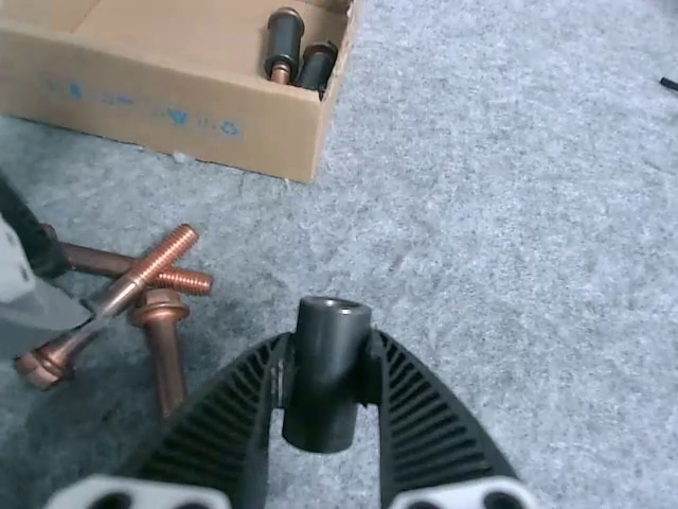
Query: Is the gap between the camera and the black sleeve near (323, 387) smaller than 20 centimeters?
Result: yes
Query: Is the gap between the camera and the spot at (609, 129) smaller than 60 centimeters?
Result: yes
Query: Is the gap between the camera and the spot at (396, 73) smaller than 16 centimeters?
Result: no
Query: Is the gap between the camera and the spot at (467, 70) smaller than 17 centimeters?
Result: no
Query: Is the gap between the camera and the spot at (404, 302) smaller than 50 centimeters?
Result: yes
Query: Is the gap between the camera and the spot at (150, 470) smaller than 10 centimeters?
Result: yes
